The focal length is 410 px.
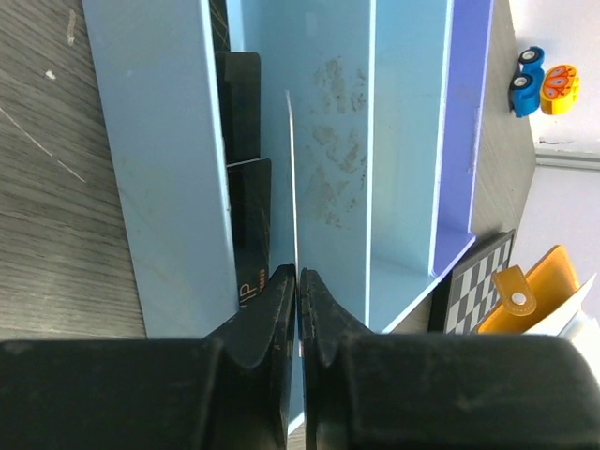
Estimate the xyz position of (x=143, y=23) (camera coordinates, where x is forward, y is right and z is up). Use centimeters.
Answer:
(11.2, -4.3, 5.6)

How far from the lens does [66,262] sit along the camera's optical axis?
14.8 centimetres

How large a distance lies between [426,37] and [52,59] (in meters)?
0.166

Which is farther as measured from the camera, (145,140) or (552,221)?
(552,221)

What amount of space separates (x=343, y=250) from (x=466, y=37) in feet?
0.568

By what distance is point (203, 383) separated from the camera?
3.2 centimetres

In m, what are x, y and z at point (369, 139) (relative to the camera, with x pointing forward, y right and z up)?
(0.156, 0.027, 0.033)

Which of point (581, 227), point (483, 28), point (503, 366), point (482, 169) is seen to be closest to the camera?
point (503, 366)

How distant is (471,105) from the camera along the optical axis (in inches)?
10.49

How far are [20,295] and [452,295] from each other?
0.436m

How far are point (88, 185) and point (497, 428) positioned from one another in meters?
0.155

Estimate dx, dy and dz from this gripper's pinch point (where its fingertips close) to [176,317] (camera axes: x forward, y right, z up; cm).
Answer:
(0.4, -4.5, -1.6)

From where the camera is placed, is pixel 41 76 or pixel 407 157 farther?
pixel 407 157

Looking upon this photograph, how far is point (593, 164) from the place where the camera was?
81.1 centimetres

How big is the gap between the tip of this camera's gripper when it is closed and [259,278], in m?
0.052

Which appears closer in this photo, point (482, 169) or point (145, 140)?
point (145, 140)

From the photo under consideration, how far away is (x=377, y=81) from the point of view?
0.226m

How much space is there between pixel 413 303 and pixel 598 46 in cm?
56.6

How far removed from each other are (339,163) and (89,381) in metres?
0.145

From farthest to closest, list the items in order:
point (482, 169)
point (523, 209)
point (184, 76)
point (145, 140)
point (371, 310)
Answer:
point (523, 209), point (482, 169), point (371, 310), point (145, 140), point (184, 76)

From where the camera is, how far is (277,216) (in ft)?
0.653

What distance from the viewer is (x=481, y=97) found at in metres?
0.262

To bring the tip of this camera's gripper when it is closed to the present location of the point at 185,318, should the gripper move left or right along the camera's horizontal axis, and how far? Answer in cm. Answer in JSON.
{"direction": "left", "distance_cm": 4.0}

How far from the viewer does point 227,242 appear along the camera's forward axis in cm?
11.5

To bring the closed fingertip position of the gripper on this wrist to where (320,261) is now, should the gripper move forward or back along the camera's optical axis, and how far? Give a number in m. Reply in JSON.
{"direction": "forward", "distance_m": 0.041}

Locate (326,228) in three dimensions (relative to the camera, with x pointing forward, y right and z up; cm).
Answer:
(18.3, 1.2, -0.1)

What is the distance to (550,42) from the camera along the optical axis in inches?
22.55
